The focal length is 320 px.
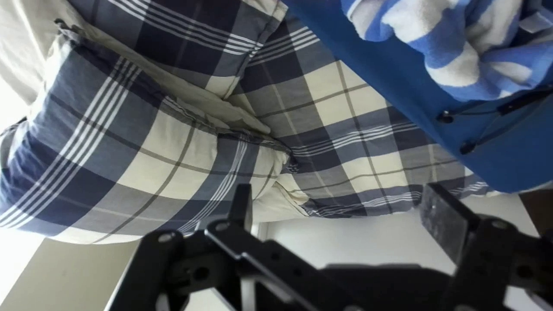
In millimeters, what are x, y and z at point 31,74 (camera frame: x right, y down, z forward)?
(-436, -147, 559)

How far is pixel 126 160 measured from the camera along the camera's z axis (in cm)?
55.3

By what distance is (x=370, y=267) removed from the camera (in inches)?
3.86

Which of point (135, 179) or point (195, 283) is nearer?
point (195, 283)

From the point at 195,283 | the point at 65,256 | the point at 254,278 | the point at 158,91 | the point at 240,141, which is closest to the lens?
the point at 254,278

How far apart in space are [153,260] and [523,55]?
2.003ft

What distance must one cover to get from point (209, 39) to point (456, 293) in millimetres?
597

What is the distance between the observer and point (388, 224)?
0.95 metres

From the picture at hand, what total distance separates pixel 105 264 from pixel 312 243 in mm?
809

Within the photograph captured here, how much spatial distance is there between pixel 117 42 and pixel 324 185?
60.5cm

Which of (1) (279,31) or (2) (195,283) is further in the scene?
(1) (279,31)

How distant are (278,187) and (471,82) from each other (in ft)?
1.80

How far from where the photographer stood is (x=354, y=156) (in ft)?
2.66

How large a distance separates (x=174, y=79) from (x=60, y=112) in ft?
0.67

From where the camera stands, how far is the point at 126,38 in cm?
55.6

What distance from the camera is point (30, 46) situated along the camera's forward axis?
513 millimetres

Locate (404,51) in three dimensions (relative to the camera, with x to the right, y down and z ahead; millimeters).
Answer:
(236, -200, 596)

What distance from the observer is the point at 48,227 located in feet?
1.93

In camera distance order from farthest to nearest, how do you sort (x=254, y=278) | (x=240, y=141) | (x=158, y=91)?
(x=240, y=141)
(x=158, y=91)
(x=254, y=278)

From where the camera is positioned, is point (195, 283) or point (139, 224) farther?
point (139, 224)

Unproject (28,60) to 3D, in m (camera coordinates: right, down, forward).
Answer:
(-0.425, -0.165, 0.539)

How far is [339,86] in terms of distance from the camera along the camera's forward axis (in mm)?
679

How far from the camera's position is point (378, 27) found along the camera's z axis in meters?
0.54
